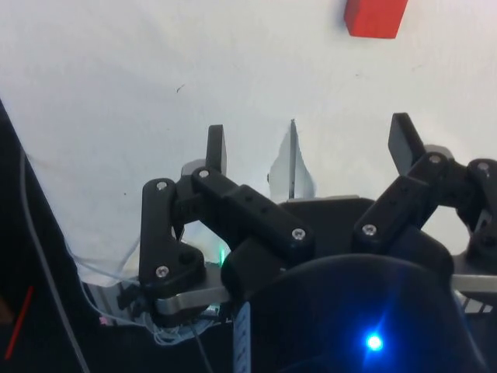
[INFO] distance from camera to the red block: 497 millimetres.
